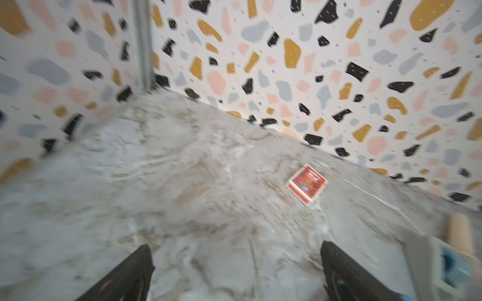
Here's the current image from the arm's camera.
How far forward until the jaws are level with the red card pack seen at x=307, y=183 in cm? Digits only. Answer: 23.7
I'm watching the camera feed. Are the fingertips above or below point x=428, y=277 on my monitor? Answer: above
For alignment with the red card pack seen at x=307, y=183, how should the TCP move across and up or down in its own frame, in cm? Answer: 15.2 to the right and 11.7 down
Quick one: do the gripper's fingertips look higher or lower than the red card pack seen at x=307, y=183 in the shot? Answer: lower
